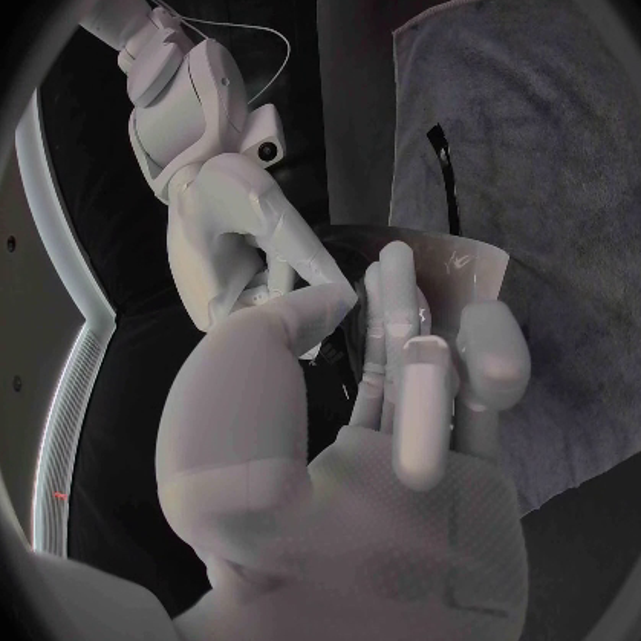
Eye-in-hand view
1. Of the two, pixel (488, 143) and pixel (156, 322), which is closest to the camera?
pixel (488, 143)
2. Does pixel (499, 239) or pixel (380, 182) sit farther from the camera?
pixel (380, 182)
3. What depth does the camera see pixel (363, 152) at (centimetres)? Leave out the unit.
31.0
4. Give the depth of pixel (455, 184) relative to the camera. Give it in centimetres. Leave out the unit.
14.0
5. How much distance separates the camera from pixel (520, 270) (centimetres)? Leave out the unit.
9.6
